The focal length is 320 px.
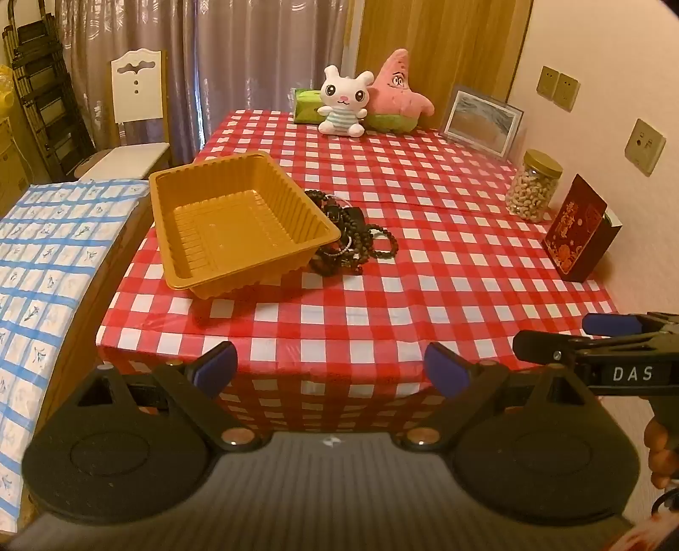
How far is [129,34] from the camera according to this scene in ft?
3.739

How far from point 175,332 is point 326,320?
0.176 metres

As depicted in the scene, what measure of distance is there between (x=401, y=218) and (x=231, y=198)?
0.960 feet

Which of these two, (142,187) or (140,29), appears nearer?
(142,187)

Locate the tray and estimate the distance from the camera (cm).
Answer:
(238, 221), 47.4 cm

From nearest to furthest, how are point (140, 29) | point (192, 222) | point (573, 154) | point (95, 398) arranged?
point (95, 398), point (192, 222), point (573, 154), point (140, 29)

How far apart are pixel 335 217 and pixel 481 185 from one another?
414mm

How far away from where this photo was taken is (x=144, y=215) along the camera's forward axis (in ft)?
3.151

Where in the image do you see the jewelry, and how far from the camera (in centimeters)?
(354,233), 45.1 centimeters

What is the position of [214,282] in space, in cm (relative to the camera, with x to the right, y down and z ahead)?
(-13.2, 1.7, 34.0)

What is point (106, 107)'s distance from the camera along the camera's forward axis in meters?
1.450

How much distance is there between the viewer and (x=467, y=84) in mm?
775

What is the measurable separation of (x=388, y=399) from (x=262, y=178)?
15.59 inches

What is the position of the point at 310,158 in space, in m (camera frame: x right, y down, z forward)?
(-0.047, -0.235, 0.653)

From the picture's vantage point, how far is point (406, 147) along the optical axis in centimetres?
75.4

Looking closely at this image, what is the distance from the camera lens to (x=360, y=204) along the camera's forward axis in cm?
54.7

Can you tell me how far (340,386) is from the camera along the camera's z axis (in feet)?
1.070

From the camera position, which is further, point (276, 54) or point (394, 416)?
point (276, 54)

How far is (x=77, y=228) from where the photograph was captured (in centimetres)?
79.8
